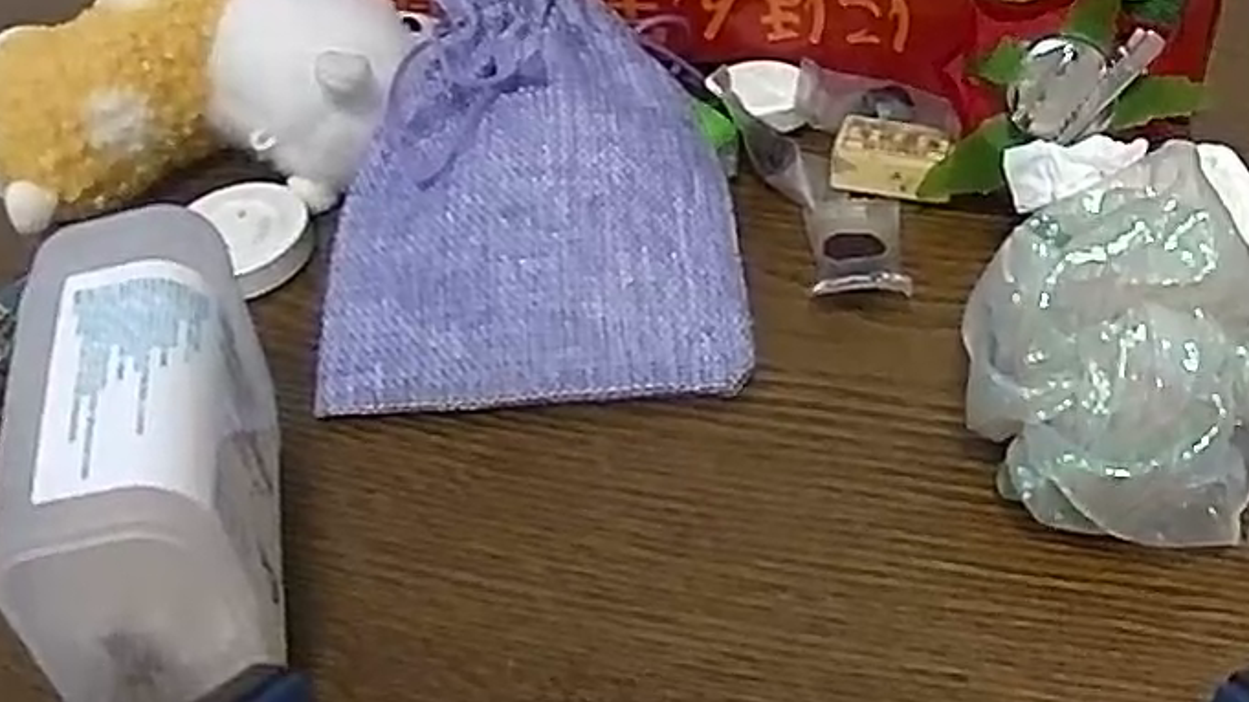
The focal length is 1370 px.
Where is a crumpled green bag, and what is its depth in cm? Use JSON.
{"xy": [1132, 376], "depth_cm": 23.8}
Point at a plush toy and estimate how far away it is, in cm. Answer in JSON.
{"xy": [178, 92], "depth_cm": 34.1}
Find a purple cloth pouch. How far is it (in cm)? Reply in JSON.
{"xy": [536, 211], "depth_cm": 30.1}
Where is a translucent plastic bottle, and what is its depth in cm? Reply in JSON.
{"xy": [132, 431], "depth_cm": 20.1}
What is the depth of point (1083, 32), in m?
0.320
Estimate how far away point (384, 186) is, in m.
0.320
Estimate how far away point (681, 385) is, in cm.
29.1
